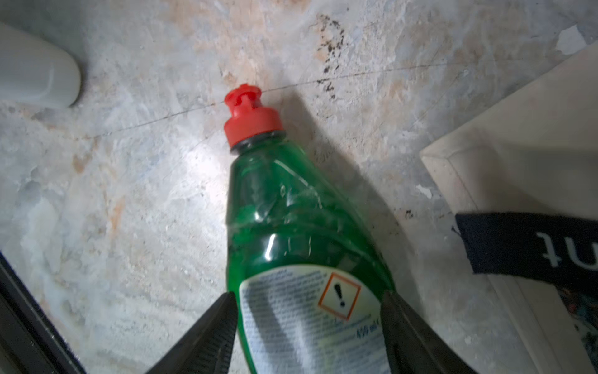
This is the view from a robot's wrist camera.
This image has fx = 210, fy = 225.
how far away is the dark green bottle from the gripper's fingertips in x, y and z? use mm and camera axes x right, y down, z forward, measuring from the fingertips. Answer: (2, -14, -6)
